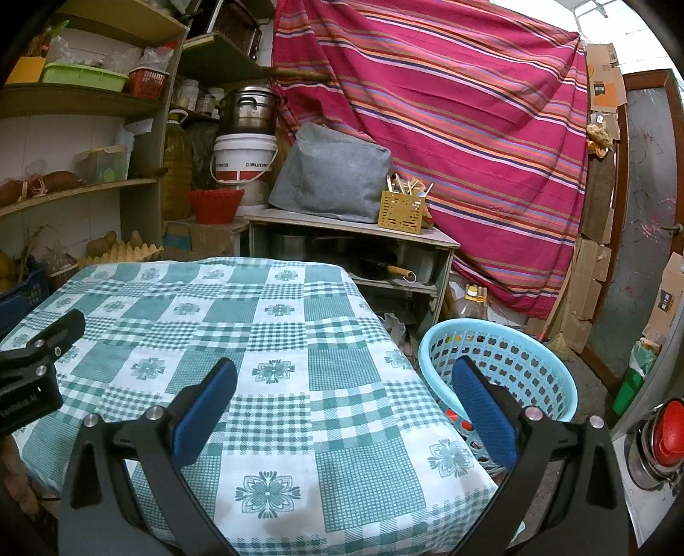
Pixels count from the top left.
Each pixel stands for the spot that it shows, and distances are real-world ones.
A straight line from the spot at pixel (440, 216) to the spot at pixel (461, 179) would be 213 millimeters long.
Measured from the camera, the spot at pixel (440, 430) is 210 millimeters away.
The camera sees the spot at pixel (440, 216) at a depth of 1159 millimeters.
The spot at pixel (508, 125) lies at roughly 985 millimeters from the camera.
